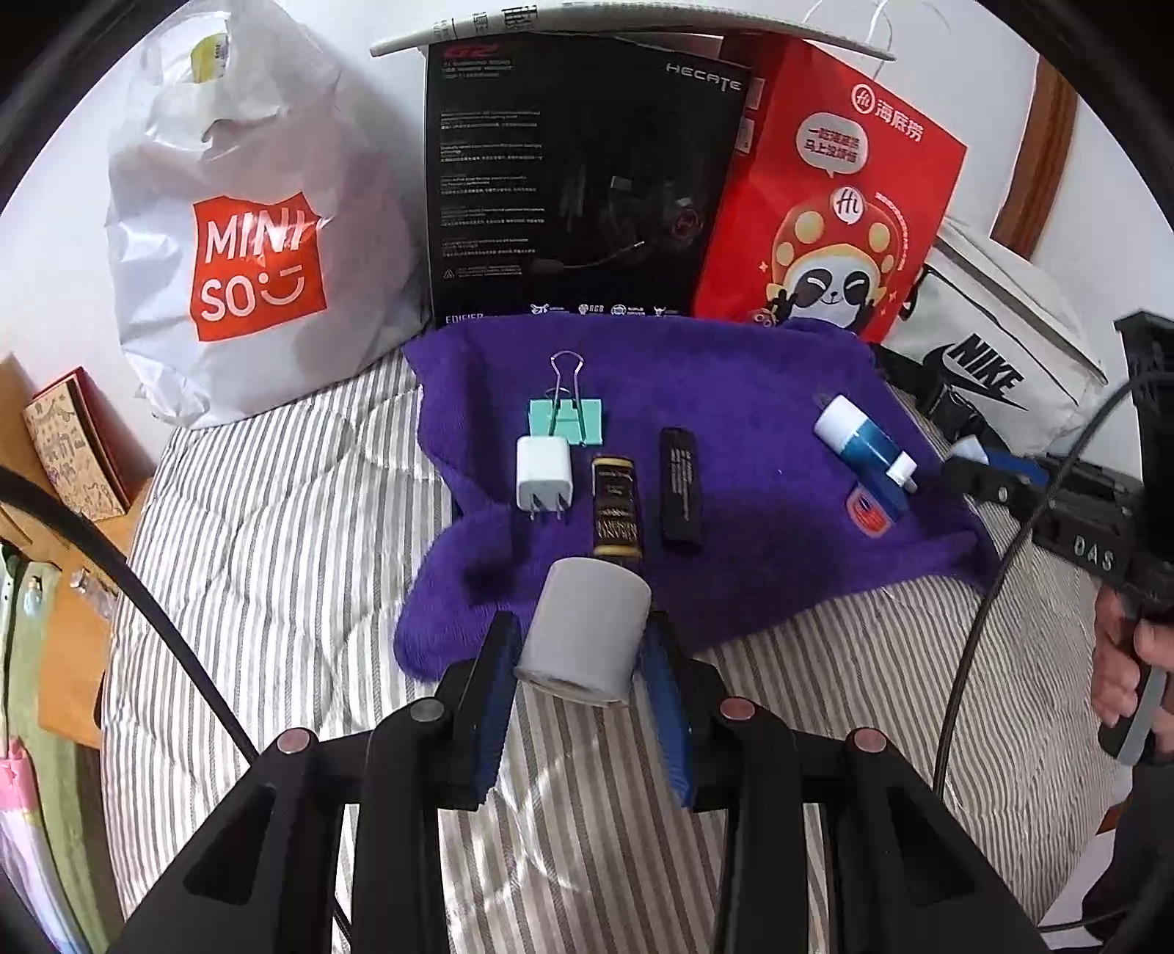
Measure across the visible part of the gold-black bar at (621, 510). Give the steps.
Actual size ≈ 2.2 cm
Endpoints: (593, 511), (638, 510)
Size in pixels = √((638 − 593)² + (511 − 510)²) = 45 px
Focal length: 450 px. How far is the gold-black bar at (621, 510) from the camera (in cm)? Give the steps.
Depth = focal length × actual size / size in pixels = 450 × 2.2 / 45 = 22.0 cm
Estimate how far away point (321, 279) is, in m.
0.19
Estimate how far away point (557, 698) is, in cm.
18.1
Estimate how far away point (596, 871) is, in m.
0.14
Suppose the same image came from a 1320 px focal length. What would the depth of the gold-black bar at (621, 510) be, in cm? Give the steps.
Depth = focal length × actual size / size in pixels = 1320 × 2.2 / 45 = 64.5 cm
